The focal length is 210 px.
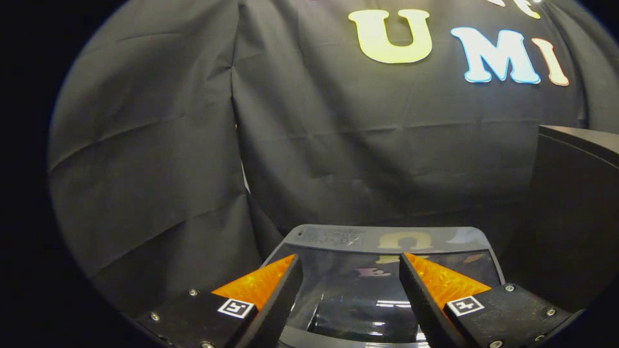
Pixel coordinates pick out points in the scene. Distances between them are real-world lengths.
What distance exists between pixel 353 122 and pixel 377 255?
525mm

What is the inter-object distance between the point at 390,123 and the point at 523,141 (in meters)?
0.56

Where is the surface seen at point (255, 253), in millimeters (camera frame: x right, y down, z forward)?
(-223, 348, 741)

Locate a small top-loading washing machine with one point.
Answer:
(380,238)

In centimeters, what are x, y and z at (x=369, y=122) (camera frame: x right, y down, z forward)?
(19.7, -20.3, 66.8)

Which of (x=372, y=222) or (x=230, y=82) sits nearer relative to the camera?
(x=230, y=82)

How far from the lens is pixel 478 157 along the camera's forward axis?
1.882ft

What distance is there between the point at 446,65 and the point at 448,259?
0.74 metres

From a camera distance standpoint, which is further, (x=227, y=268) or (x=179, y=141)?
(x=227, y=268)

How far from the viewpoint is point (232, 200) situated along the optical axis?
0.70 metres

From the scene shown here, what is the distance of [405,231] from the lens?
0.32 metres

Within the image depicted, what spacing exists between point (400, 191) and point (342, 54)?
24.38 inches

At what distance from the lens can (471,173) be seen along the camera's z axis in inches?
23.52

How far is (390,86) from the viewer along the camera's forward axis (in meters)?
0.62

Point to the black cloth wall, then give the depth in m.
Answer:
[195,144], 0.602 m

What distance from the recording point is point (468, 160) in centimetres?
59.2

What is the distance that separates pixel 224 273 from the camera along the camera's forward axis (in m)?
0.64

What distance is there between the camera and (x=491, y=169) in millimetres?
560

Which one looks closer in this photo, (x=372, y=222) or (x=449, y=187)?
(x=449, y=187)
